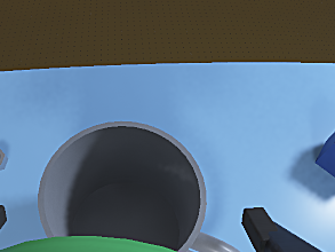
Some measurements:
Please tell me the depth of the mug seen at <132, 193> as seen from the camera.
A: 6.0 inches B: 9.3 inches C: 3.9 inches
B
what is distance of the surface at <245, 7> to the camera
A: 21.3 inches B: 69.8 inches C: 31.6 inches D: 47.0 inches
B
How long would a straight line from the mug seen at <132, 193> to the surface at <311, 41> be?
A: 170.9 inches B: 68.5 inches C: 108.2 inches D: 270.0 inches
B
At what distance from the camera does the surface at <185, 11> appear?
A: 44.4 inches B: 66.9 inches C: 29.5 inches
B
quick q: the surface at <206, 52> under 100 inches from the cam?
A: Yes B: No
A
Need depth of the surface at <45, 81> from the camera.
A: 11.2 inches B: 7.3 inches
A
